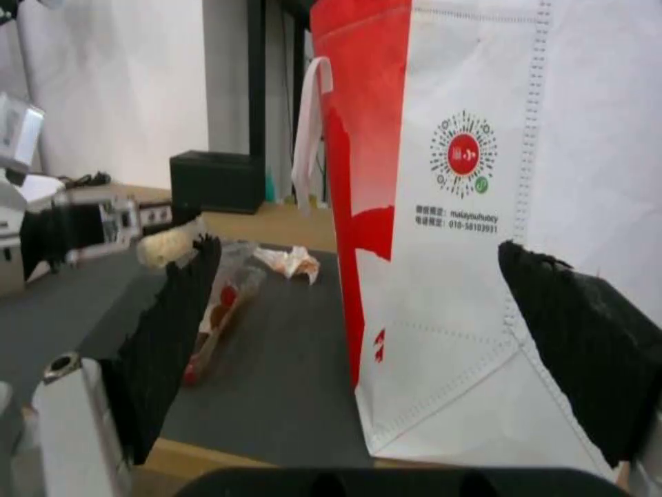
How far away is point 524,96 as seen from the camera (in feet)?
0.76

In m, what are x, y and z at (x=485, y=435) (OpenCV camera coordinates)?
(0.133, 0.123, 0.293)

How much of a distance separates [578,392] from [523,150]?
183 millimetres

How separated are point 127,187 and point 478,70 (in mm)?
1038

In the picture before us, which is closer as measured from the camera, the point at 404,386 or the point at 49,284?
the point at 404,386

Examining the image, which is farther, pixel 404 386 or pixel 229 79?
pixel 229 79

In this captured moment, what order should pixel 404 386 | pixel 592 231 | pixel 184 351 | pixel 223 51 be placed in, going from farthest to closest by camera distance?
pixel 223 51
pixel 404 386
pixel 592 231
pixel 184 351

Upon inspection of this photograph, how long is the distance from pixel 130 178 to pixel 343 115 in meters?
0.95

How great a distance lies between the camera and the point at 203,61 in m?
0.89

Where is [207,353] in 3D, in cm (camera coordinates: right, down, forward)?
(-13.9, 8.7, 37.1)

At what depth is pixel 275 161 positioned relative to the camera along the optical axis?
1374 mm

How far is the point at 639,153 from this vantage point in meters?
0.22

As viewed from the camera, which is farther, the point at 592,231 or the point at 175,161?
the point at 175,161

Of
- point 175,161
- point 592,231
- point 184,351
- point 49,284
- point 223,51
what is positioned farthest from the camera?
point 223,51

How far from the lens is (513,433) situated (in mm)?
288

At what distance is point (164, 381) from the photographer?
0.281ft

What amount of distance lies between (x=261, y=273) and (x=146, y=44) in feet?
2.35

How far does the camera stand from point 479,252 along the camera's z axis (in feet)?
0.83

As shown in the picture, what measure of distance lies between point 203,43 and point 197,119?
0.15m

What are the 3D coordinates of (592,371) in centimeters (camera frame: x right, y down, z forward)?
(6.4, 2.3, 8.2)

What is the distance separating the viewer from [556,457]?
0.29 m

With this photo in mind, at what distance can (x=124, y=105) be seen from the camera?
957 mm

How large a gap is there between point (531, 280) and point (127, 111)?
1.12 metres
